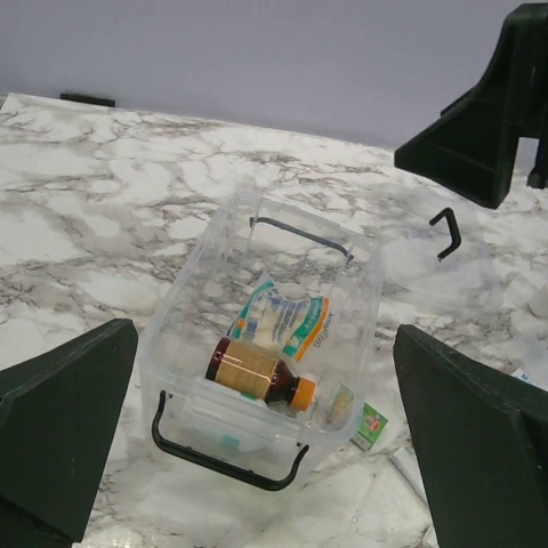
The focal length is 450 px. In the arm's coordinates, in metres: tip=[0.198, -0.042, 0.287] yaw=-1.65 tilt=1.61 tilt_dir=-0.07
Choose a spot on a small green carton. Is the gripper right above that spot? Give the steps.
Small green carton: pixel (373, 421)
Going straight down, the gripper lands at: (187, 531)
Offset right in the image ≈ 0.162 m
Offset up in the image ≈ 0.098 m
Image right, in the arm's axes = (cos(yaw), sin(yaw)) = (cos(-1.65), sin(-1.65)) = (-0.079, -0.997)
Image up, in the arm's axes = (-sin(yaw), cos(yaw)) = (0.997, -0.079)
Move = offset right × image right + offset up × image up = 0.162 × (-0.079, -0.997) + 0.098 × (0.997, -0.079) = (0.085, -0.169) m
Target = tip + move = (0.198, -0.042) + (0.085, -0.169) = (0.283, -0.211) m
Length of the move = √(0.085² + (-0.169)²) = 0.189 m
Lined up (within 0.02 m)? 0.189 ≥ 0.02, so no
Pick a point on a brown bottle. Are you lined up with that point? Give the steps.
Brown bottle: pixel (244, 368)
Going straight down, the gripper lands at: (187, 531)
Offset right in the image ≈ 0.031 m
Offset up in the image ≈ 0.126 m
Image right, in the arm's axes = (cos(yaw), sin(yaw)) = (cos(-1.65), sin(-1.65)) = (-0.079, -0.997)
Image up, in the arm's axes = (-sin(yaw), cos(yaw)) = (0.997, -0.079)
Move = offset right × image right + offset up × image up = 0.031 × (-0.079, -0.997) + 0.126 × (0.997, -0.079) = (0.123, -0.041) m
Target = tip + move = (0.198, -0.042) + (0.123, -0.041) = (0.321, -0.083) m
Length of the move = √(0.123² + (-0.041)²) = 0.130 m
Lined up (within 0.02 m)? 0.130 ≥ 0.02, so no
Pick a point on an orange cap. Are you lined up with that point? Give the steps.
Orange cap: pixel (305, 388)
Going straight down, the gripper lands at: (187, 531)
Offset right in the image ≈ 0.089 m
Offset up in the image ≈ 0.115 m
Image right, in the arm's axes = (cos(yaw), sin(yaw)) = (cos(-1.65), sin(-1.65)) = (-0.079, -0.997)
Image up, in the arm's axes = (-sin(yaw), cos(yaw)) = (0.997, -0.079)
Move = offset right × image right + offset up × image up = 0.089 × (-0.079, -0.997) + 0.115 × (0.997, -0.079) = (0.108, -0.098) m
Target = tip + move = (0.198, -0.042) + (0.108, -0.098) = (0.306, -0.140) m
Length of the move = √(0.108² + (-0.098)²) = 0.146 m
Lined up (within 0.02 m)? 0.146 ≥ 0.02, so no
